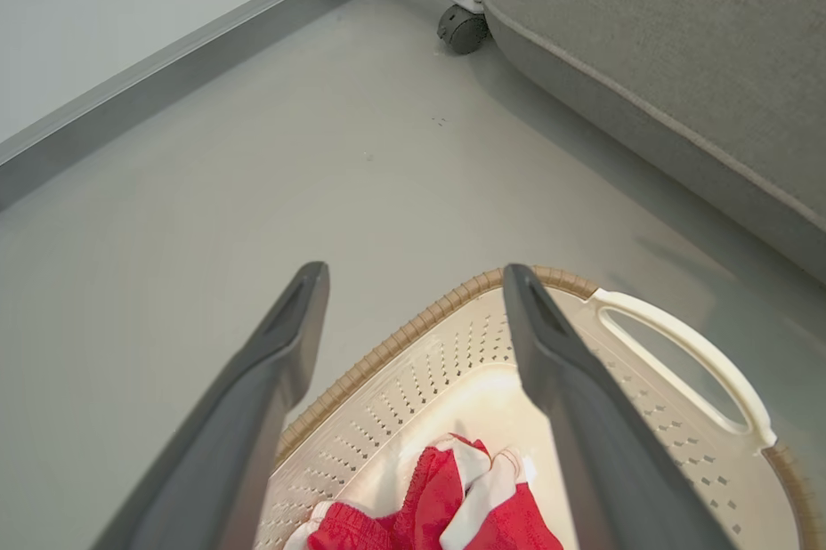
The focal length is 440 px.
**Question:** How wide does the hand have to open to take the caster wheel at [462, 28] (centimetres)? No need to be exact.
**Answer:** About 6 cm

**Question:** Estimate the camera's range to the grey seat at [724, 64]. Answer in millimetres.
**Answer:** About 297 mm

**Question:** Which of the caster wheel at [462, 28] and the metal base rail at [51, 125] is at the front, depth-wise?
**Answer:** The metal base rail

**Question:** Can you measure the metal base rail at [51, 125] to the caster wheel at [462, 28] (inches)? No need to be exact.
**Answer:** About 19 in

